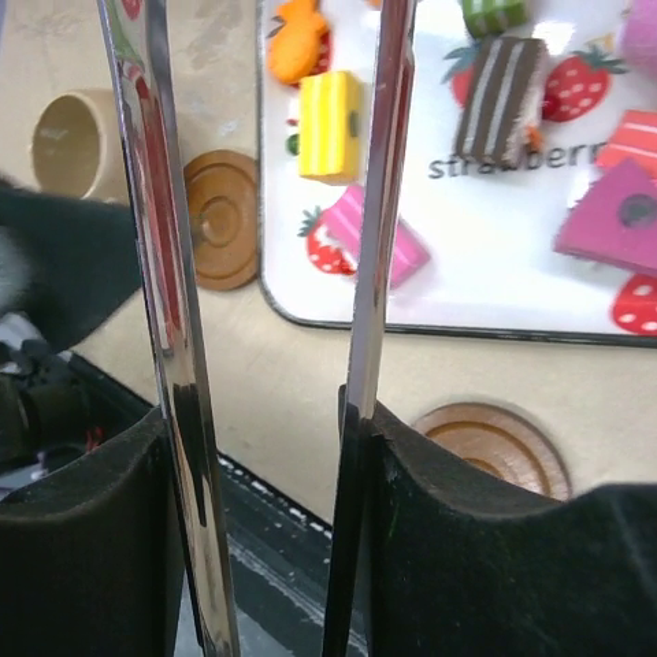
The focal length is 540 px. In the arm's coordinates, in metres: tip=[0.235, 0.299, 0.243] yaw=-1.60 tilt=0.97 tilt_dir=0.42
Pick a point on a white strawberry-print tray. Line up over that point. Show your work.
White strawberry-print tray: pixel (494, 279)
Going straight down, the gripper lands at: (464, 343)
Gap right in the image ~ 0.018 m
Gap up in the image ~ 0.041 m
Image right, in the arm's axes = (cos(yaw), sin(yaw)) = (cos(-1.60), sin(-1.60)) = (-0.029, -1.000)
Image up, in the arm's axes = (-sin(yaw), cos(yaw)) = (1.000, -0.029)
Move = gap right * image right + gap up * image up = 0.018 * (-0.029, -1.000) + 0.041 * (1.000, -0.029) = (0.040, -0.019) m
New position = tip + move = (0.235, 0.299) + (0.040, -0.019) = (0.275, 0.280) m
Distance to move = sqrt(0.040**2 + (-0.019)**2) = 0.044 m
Lined up before moving (within 0.02 m)? 0.044 >= 0.02, so no
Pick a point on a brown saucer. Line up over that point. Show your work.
Brown saucer: pixel (221, 177)
Going straight down, the gripper lands at: (464, 343)
Gap right in the image ~ -0.182 m
Gap up in the image ~ 0.126 m
Image right, in the arm's axes = (cos(yaw), sin(yaw)) = (cos(-1.60), sin(-1.60)) = (-0.029, -1.000)
Image up, in the arm's axes = (-sin(yaw), cos(yaw)) = (1.000, -0.029)
Move = gap right * image right + gap up * image up = -0.182 * (-0.029, -1.000) + 0.126 * (1.000, -0.029) = (0.131, 0.178) m
New position = tip + move = (0.235, 0.299) + (0.131, 0.178) = (0.366, 0.477) m
Distance to move = sqrt(0.131**2 + 0.178**2) = 0.221 m
Lined up before moving (within 0.02 m)? 0.221 >= 0.02, so no
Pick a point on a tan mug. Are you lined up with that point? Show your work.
Tan mug: pixel (75, 140)
Going straight down, the gripper lands at: (464, 343)
Gap right in the image ~ -0.294 m
Gap up in the image ~ 0.160 m
Image right, in the arm's axes = (cos(yaw), sin(yaw)) = (cos(-1.60), sin(-1.60)) = (-0.029, -1.000)
Image up, in the arm's axes = (-sin(yaw), cos(yaw)) = (1.000, -0.029)
Move = gap right * image right + gap up * image up = -0.294 * (-0.029, -1.000) + 0.160 * (1.000, -0.029) = (0.169, 0.289) m
New position = tip + move = (0.235, 0.299) + (0.169, 0.289) = (0.404, 0.588) m
Distance to move = sqrt(0.169**2 + 0.289**2) = 0.335 m
Lined up (within 0.02 m)? 0.335 >= 0.02, so no
